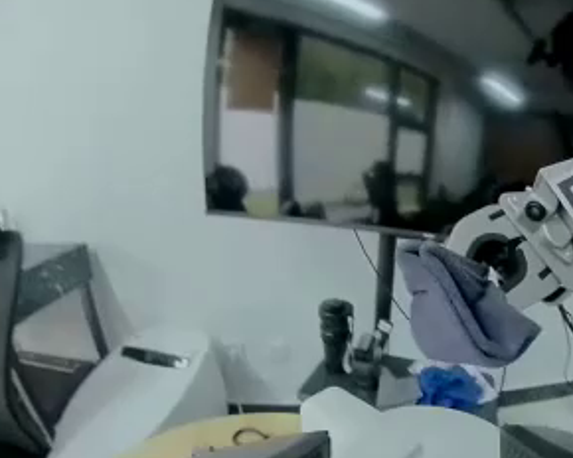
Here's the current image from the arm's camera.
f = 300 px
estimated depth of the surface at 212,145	32.1 inches
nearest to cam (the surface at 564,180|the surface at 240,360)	the surface at 564,180
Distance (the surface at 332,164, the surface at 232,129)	11.3 inches
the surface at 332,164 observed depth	25.1 inches
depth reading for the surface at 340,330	26.1 inches
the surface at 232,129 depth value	30.3 inches
